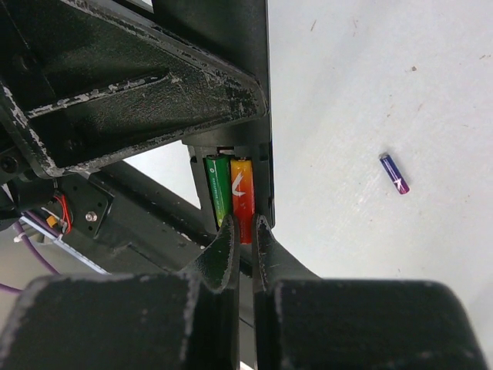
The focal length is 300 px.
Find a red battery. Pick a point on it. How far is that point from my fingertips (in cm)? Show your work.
Where the fingertips would meet: pixel (247, 221), depth ≈ 14.9 cm
Red battery: pixel (241, 196), depth ≈ 14.0 cm
Ahead = object depth − fingertip depth = 14.0 − 14.9 = -0.9 cm
Right of the fingertips ≈ -0.3 cm
Down from the fingertips ≈ -1.2 cm
Straight-line distance = √(ahead² + right² + down²) = √((-0.9)² + (-0.3)² + (-1.2)²) = 1.5 cm
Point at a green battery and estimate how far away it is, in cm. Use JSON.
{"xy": [218, 193], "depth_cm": 14.0}
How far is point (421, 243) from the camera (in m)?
0.321
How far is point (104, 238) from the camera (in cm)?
40.9
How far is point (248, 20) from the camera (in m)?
0.102
